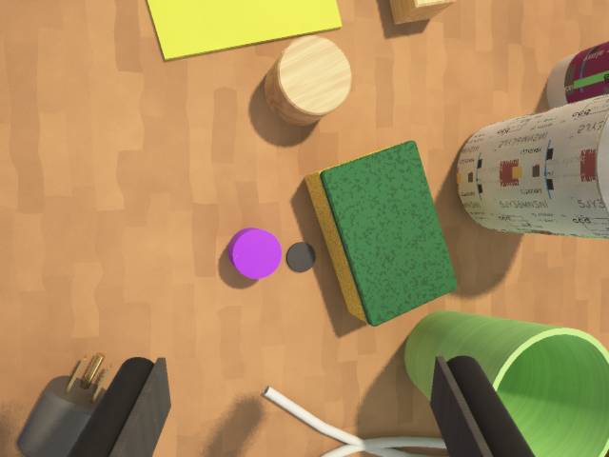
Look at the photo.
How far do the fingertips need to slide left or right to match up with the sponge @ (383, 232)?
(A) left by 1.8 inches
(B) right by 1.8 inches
B
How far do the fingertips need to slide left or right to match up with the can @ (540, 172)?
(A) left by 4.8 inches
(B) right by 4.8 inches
B
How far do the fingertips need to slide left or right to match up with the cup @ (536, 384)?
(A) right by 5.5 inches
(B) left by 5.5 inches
A
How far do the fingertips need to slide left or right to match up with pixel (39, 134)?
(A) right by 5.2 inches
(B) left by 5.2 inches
B
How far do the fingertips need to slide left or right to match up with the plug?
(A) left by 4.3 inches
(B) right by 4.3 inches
A
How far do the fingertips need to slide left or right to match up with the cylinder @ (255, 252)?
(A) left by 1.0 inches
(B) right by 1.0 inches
A
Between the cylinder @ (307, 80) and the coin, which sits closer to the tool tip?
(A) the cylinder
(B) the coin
B
